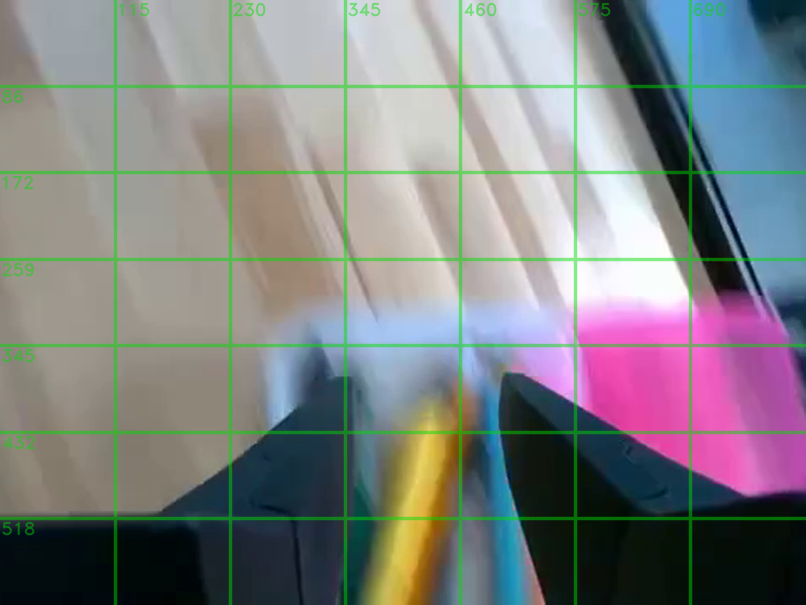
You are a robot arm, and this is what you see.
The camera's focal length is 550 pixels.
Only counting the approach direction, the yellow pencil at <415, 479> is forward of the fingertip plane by 7.6 cm.
